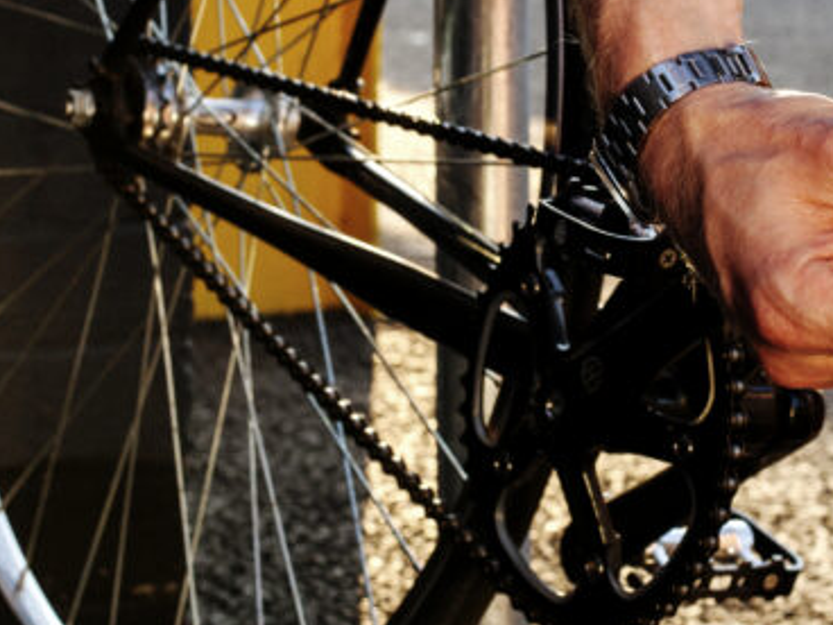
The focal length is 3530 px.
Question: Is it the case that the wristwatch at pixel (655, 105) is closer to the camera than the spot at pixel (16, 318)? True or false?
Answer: True.

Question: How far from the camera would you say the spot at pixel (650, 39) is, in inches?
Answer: 58.5in.

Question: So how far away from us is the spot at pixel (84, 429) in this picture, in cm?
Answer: 243.2cm.

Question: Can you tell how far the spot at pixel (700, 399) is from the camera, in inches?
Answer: 64.8in.

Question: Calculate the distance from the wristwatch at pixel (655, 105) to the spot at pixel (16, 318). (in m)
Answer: 1.036m.

